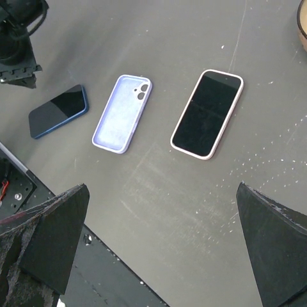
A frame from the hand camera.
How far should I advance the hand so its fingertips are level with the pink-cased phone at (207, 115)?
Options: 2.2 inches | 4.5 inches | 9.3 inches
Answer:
9.3 inches
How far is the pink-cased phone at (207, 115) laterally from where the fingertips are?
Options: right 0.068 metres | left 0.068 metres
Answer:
right 0.068 metres
